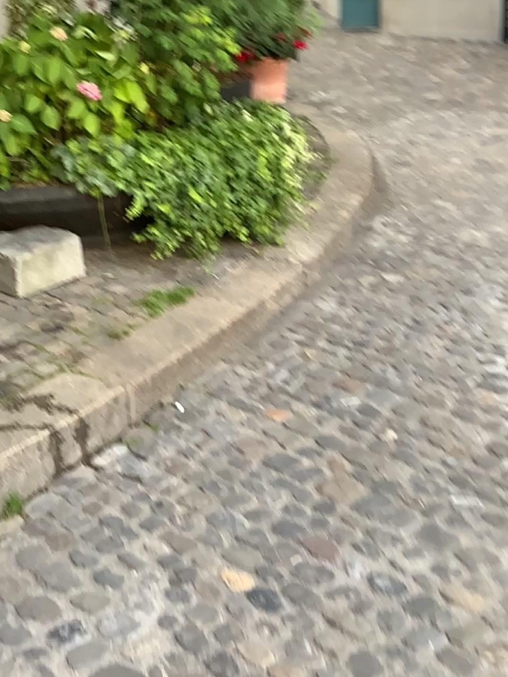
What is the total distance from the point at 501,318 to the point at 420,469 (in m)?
1.31

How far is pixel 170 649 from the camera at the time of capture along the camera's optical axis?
2204mm

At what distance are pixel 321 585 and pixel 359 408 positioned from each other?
1.00m

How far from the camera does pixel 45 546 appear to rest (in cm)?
267

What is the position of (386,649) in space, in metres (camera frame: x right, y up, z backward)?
(0.30, -0.71, -2.16)

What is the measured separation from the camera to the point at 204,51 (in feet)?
13.7

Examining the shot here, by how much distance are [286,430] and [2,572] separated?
1.07 meters

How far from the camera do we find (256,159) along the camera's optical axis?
4524 millimetres

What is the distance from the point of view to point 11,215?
184 inches

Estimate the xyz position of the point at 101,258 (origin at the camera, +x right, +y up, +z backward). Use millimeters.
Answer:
(-746, 393, -4468)

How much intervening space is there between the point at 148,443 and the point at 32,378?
0.53m

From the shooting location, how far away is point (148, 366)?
3511 mm

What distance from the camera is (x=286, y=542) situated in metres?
2.58

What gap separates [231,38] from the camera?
441 cm

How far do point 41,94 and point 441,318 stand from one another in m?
2.07

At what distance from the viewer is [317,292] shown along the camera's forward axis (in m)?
4.35

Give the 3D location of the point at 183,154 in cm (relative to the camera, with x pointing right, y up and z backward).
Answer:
(-33, 86, -424)
